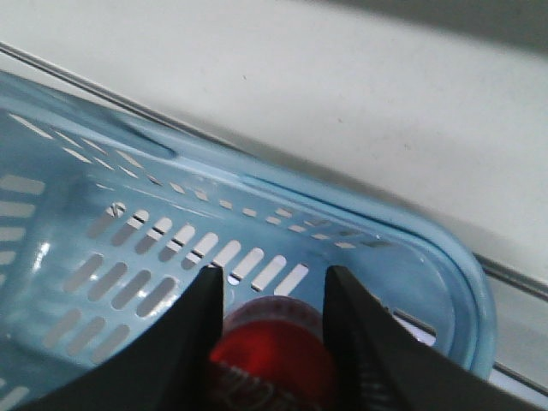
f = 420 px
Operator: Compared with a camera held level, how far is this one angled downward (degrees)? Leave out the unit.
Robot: 64
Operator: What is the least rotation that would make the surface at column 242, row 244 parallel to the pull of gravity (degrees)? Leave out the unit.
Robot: 71
